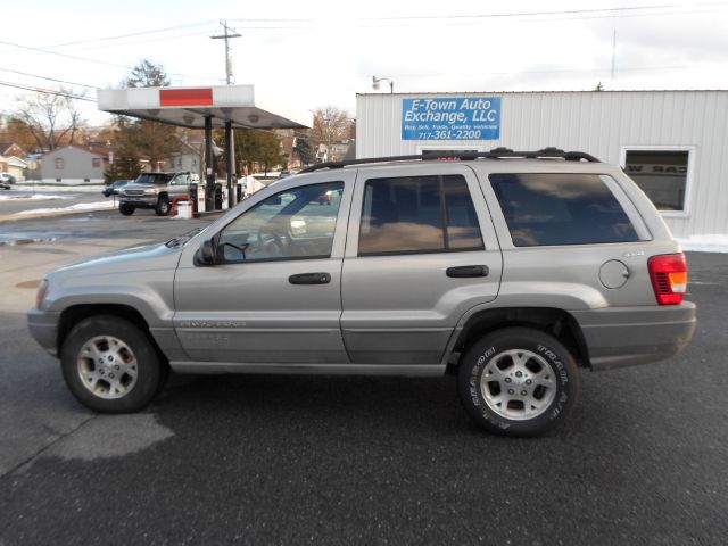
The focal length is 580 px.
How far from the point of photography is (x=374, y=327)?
372cm

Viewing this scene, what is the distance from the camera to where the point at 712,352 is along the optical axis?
562 centimetres

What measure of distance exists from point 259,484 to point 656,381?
3424mm

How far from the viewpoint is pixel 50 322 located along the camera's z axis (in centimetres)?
411

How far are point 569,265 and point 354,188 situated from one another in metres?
1.45

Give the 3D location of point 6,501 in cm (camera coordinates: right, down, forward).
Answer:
(-186, 119, 303)

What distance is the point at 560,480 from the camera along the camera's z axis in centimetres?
321

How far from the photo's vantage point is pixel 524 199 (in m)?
3.78

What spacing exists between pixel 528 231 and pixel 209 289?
6.92 feet

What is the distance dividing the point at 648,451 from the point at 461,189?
1986 mm

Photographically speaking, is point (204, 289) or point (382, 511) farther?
point (204, 289)

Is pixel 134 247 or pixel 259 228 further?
pixel 134 247

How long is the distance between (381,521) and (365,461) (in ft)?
2.06

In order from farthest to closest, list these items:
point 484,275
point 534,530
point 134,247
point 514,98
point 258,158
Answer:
point 258,158
point 514,98
point 134,247
point 484,275
point 534,530

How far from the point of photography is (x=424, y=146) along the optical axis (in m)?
15.4

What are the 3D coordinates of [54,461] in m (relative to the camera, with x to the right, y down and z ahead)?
(-1.86, 1.13, 3.49)

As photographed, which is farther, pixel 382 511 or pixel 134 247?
pixel 134 247

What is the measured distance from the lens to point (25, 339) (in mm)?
6207

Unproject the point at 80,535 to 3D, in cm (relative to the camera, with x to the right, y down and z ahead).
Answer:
(-133, 123, 274)

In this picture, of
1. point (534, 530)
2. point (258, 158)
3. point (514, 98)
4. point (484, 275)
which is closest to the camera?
point (534, 530)

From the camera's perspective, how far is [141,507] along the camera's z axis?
9.72 ft

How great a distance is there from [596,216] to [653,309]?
0.67 m

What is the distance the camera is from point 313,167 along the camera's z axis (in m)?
4.12
